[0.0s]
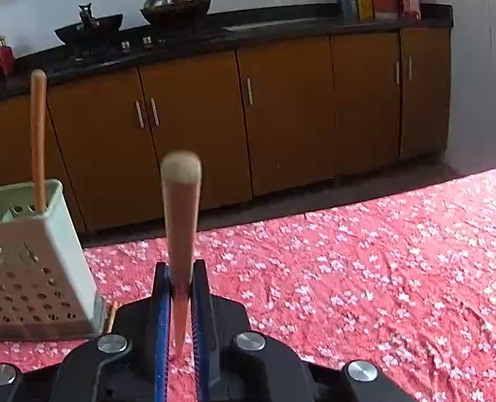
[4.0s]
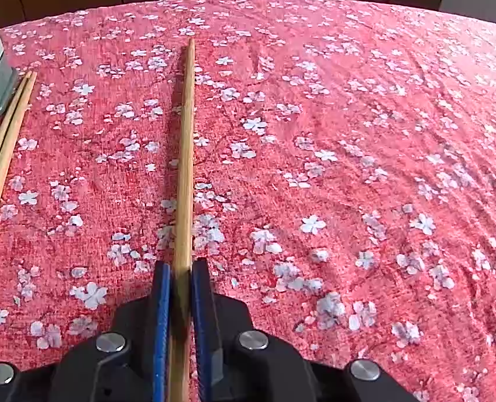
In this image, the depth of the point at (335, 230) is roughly 0.5 feet.
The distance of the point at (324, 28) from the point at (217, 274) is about 0.8 feet.
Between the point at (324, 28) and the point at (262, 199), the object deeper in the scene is the point at (324, 28).
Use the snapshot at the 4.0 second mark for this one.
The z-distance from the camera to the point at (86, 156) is 0.5 feet.
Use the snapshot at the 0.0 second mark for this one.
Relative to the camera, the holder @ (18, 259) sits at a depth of 0.8 feet.
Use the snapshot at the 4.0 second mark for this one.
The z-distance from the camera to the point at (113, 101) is 0.6 feet.
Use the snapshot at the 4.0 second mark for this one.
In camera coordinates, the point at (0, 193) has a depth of 0.5 feet.
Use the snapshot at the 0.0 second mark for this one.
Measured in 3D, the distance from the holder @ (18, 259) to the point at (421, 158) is 6.9 feet.
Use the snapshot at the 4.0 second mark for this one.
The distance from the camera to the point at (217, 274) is 0.4 feet.
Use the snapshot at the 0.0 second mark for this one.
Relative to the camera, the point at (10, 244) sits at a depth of 0.8 feet.
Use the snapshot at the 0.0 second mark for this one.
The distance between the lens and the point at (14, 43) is 4.9 feet.
